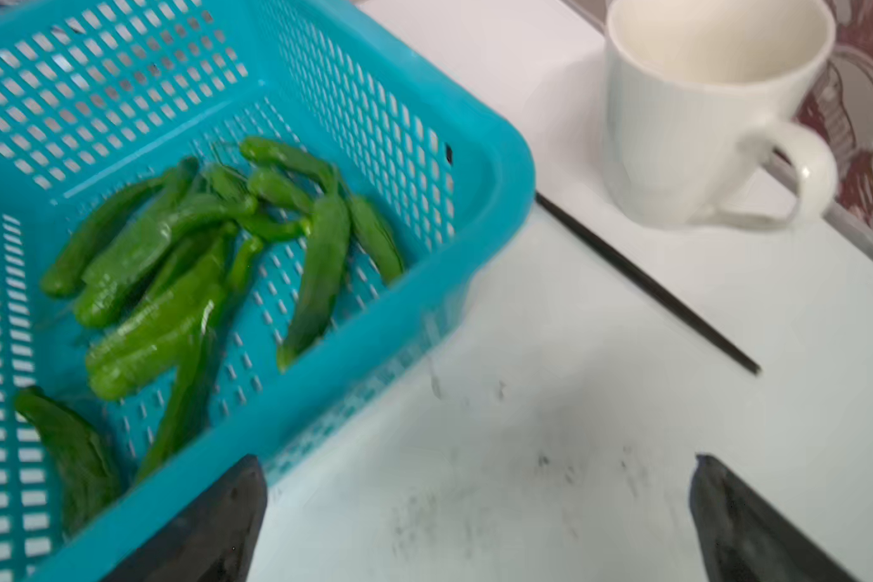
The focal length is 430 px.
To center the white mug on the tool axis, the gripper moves 3.2 inches right and 2.4 inches up.
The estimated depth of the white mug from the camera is 5.9 inches.
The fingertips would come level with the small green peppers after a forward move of 5.8 inches.
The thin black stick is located 6.1 inches from the end effector's fingertips.
